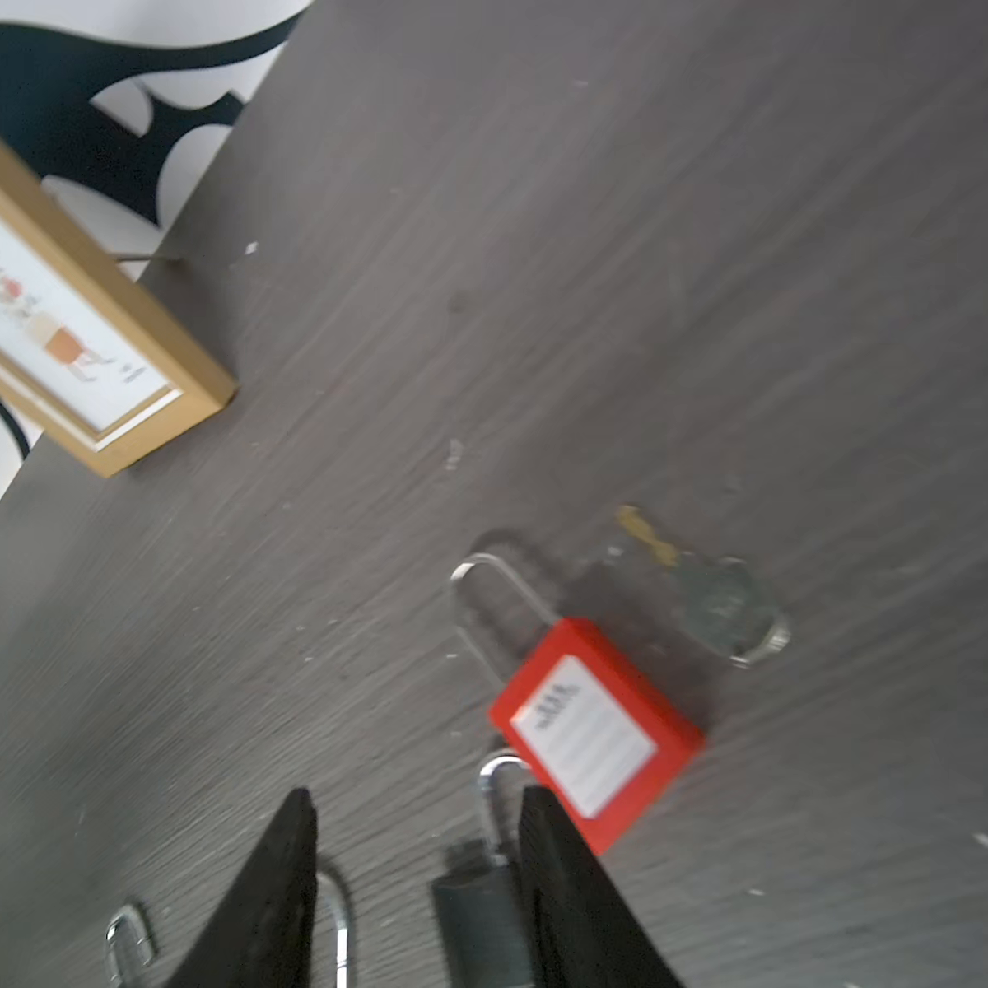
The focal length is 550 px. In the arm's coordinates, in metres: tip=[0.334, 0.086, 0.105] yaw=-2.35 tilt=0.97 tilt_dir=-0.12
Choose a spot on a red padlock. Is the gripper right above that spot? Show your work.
Red padlock: pixel (594, 734)
Where the gripper would land: (595, 755)
Error right in the picture ≈ 0.001 m
Error up in the picture ≈ 0.005 m
Picture right, in the arm's axes = (cos(yaw), sin(yaw)) = (cos(-2.35), sin(-2.35)) = (-0.703, -0.711)
Picture up, in the arm's axes = (-sin(yaw), cos(yaw)) = (0.711, -0.703)
Move = error right * picture right + error up * picture up = 0.001 * (-0.703, -0.711) + 0.005 * (0.711, -0.703) = (0.003, -0.004) m
Target = tip + move = (0.334, 0.086) + (0.003, -0.004) = (0.337, 0.082) m
Distance to move = sqrt(0.003^2 + (-0.004)^2) = 0.005 m
Lined up (within 0.02 m)? 0.005 < 0.02, so yes
